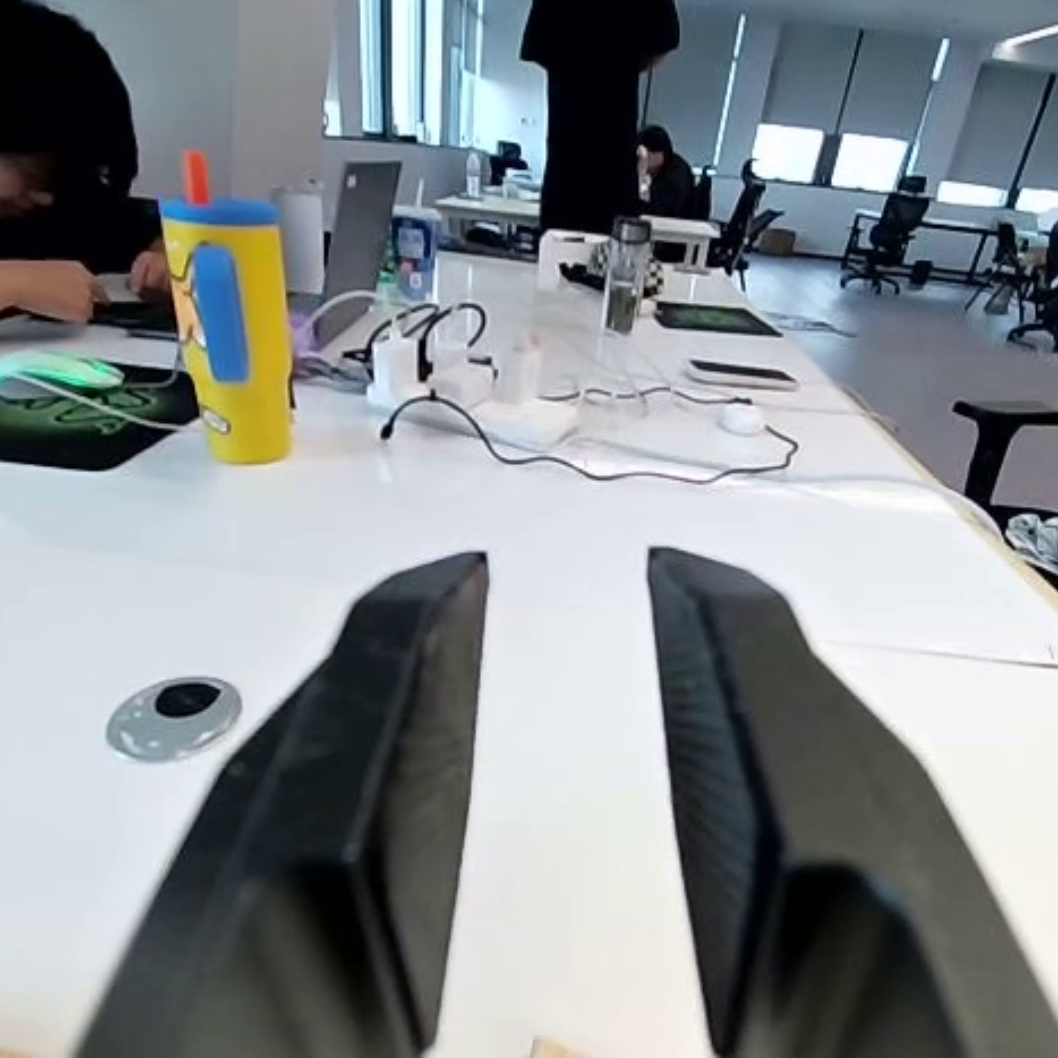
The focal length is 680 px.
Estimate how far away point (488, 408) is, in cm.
71.9
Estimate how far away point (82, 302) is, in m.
0.91
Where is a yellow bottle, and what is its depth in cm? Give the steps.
Pixel: (225, 252)
Edges: (218, 203), (246, 462)
Size in pixels = sqrt((246 - 218)^2 + (462 - 203)^2) = 261 px
True size ≈ 20.2 cm
Distance from the camera = focal length * true size / size in pixels = 680 * 20.2 / 261 = 52.6 cm
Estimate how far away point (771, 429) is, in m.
0.82
